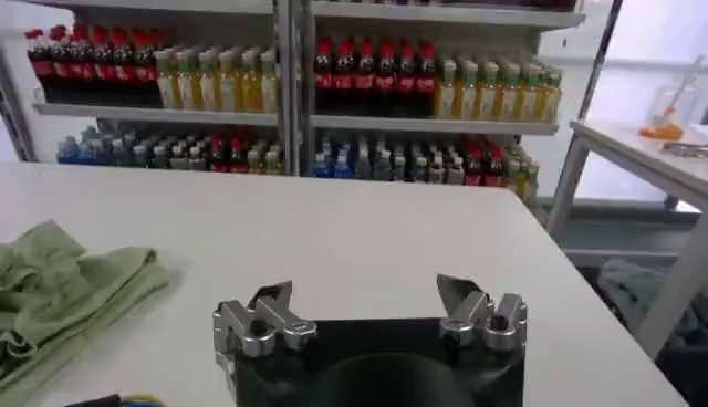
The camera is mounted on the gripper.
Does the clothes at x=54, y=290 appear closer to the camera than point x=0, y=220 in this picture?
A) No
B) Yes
B)
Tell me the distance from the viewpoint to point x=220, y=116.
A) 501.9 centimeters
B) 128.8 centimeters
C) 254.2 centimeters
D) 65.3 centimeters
B)
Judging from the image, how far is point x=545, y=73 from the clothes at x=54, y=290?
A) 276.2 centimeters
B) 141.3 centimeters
B)
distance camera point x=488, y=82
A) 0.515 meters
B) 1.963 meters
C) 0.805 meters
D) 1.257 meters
D)
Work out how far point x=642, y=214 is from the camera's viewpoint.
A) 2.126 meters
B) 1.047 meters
A)
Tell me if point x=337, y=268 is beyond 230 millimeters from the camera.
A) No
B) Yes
B)
